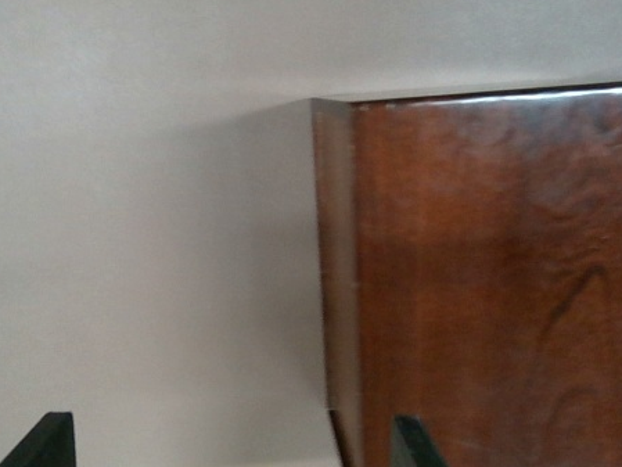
Query: From this vantage point, how far off is point (560, 320) in m?
Result: The camera sees point (560, 320) at a depth of 0.371 m.
Query: How far is point (198, 282) located from point (427, 466) in m?
Result: distance from point (198, 282) to point (427, 466) is roughly 0.459 m
Query: Which is the far one, point (394, 117) or point (198, 282)?
Result: Comparing how far point (394, 117) and point (198, 282) are from the camera, the farther is point (198, 282).
Query: Compute the depth of point (571, 345) in camera coordinates. Measure in m.
Result: From the lens, point (571, 345) is about 0.377 m away.
Query: Is point (47, 311) nearer to the camera than point (427, 466), or the other way round?
Result: Between point (427, 466) and point (47, 311), the one more in the foreground is point (427, 466).
